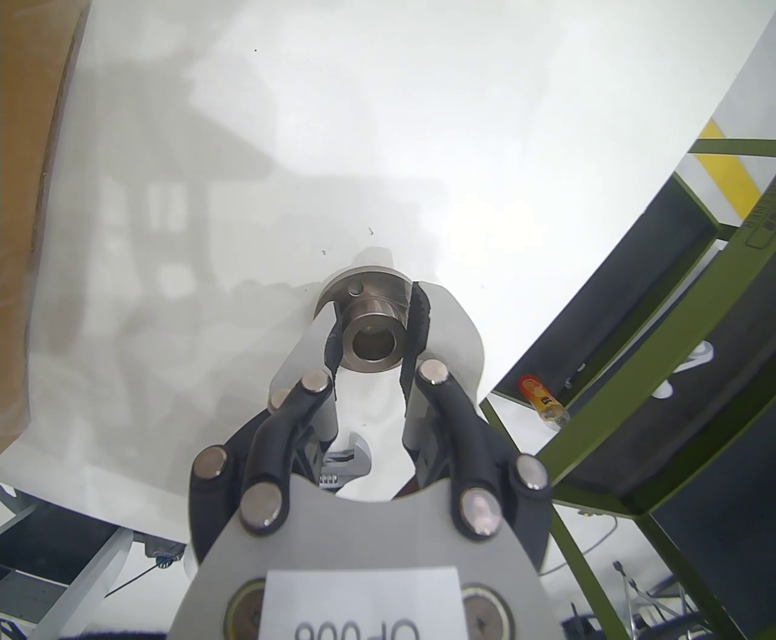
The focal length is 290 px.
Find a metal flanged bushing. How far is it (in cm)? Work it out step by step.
Pixel: (373, 296)
Endpoints: (354, 370), (367, 266)
Span in the image = sqrt((367 - 354)^2 + (370 - 266)^2) = 105 px
Actual span ≈ 4.6 cm
Distance = focal length * actual span / span in the image = 290 * 4.6 / 105 = 12.7 cm
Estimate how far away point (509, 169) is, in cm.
11.9
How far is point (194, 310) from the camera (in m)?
0.139
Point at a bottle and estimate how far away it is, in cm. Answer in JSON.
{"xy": [548, 407], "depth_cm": 71.0}
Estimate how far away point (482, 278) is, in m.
0.140
